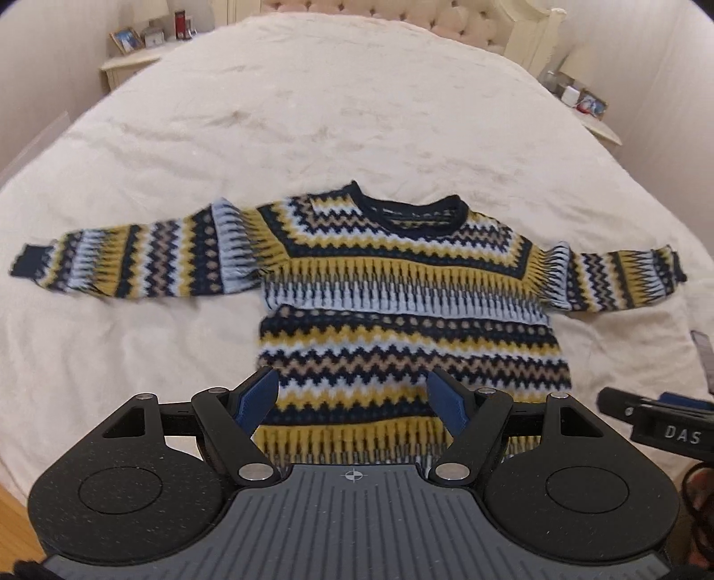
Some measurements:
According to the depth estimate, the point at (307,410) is 0.307 m from the camera.
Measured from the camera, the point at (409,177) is 0.541 m away.
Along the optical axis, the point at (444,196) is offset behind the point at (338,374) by 0.203 m.
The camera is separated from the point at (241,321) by 0.355 m.
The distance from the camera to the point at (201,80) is 0.687 m.
